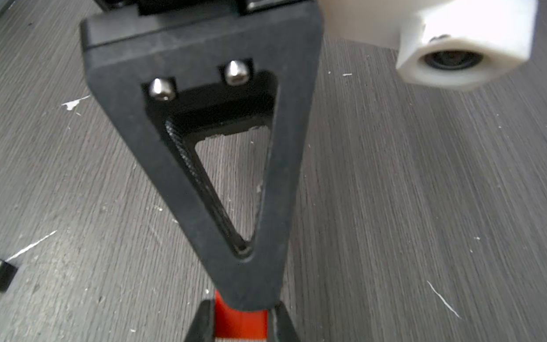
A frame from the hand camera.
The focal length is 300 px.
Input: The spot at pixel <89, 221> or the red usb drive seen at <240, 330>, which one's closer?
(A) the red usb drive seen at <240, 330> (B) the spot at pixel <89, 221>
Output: (A)
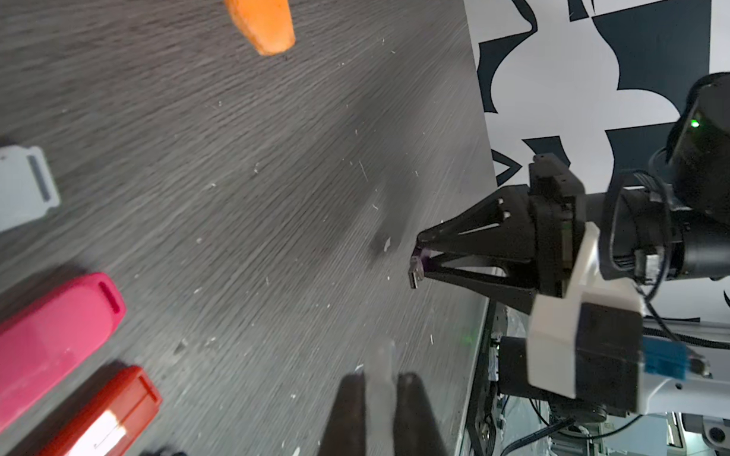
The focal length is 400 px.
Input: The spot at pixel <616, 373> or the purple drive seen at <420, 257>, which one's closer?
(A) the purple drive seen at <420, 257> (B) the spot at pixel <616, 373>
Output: (B)
